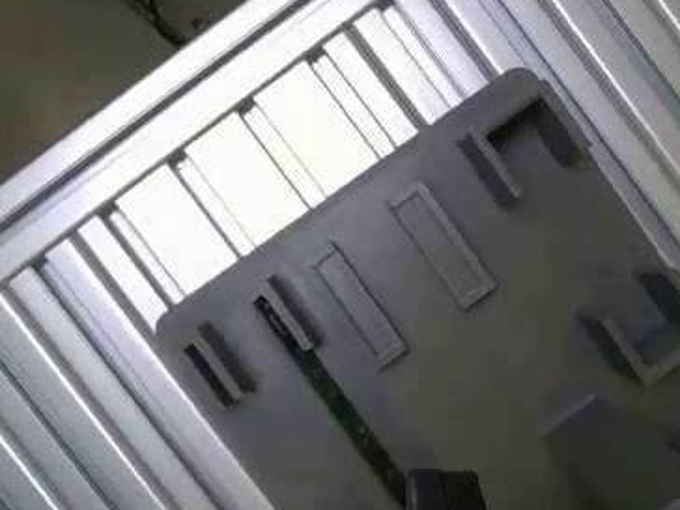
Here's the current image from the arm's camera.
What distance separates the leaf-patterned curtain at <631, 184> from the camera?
No leaf-patterned curtain in this image.
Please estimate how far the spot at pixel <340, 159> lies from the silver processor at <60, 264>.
Silver processor not found.
